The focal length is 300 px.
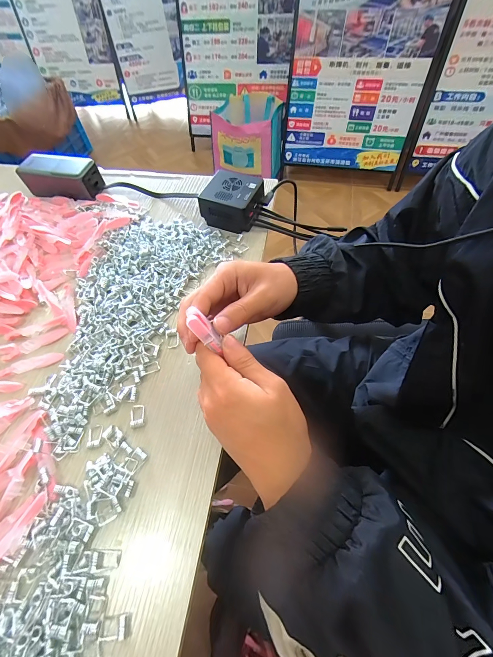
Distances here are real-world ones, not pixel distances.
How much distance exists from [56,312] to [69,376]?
0.102 meters

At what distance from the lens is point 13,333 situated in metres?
0.369

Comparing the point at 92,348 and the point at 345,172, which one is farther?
the point at 345,172

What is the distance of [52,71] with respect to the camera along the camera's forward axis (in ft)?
5.800

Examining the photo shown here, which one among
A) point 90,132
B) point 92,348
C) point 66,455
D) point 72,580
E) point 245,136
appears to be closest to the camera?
point 72,580

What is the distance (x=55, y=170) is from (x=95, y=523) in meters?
0.505

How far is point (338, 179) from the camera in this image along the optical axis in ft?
5.229

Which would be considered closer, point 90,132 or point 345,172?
point 345,172

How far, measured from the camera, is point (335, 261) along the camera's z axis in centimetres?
31.9

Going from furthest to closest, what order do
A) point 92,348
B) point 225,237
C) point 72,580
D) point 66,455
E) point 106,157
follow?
point 106,157
point 225,237
point 92,348
point 66,455
point 72,580

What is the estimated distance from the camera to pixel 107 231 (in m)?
0.442

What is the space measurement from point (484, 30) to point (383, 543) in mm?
1984

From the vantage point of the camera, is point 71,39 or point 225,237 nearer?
point 225,237

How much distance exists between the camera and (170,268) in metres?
0.402

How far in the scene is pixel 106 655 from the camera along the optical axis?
0.771ft

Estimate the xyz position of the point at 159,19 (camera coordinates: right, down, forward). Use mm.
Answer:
(-479, -1699, 1524)

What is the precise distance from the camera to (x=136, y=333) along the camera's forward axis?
355 millimetres

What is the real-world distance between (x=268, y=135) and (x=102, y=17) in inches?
48.57

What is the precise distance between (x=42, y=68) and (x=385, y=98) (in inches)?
81.81

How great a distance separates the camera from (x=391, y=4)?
3.919 ft

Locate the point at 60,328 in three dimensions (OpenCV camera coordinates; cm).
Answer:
(-24.0, -0.2, 37.4)

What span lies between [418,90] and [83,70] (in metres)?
1.929

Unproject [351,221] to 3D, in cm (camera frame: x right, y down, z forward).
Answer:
(53.1, -54.9, 149.9)
